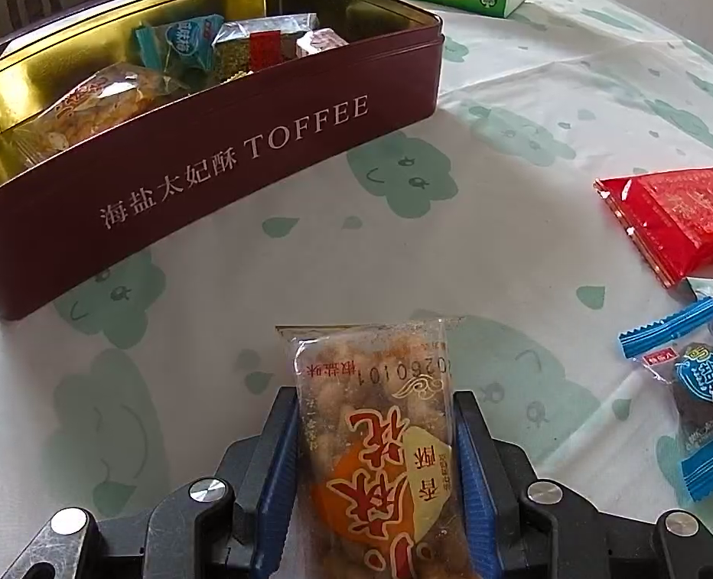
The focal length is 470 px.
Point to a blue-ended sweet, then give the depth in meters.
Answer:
(709, 398), 0.111 meters

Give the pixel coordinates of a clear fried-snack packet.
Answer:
(372, 451)

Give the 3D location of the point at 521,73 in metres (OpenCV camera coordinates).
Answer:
(0.107, -0.142, 0.273)

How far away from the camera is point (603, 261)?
0.17m

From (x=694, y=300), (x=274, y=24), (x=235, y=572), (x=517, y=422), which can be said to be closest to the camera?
(x=235, y=572)

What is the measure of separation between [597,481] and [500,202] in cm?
11.9

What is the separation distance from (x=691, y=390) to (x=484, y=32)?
1.023ft

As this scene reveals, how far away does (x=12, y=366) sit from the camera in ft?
0.45

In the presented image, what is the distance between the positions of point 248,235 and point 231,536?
123 millimetres

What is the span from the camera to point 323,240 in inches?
6.87

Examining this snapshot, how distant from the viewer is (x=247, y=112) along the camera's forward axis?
163 mm

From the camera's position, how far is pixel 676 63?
33.4cm

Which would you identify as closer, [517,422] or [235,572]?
[235,572]

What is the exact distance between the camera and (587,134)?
230 mm

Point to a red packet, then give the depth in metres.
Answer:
(671, 214), 0.171 metres

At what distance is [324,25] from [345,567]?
303 mm

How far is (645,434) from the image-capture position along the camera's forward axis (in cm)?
12.4

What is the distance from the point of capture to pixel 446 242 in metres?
0.17

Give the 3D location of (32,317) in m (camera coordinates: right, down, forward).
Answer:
(-0.124, 0.011, 0.149)

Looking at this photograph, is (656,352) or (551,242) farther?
(551,242)
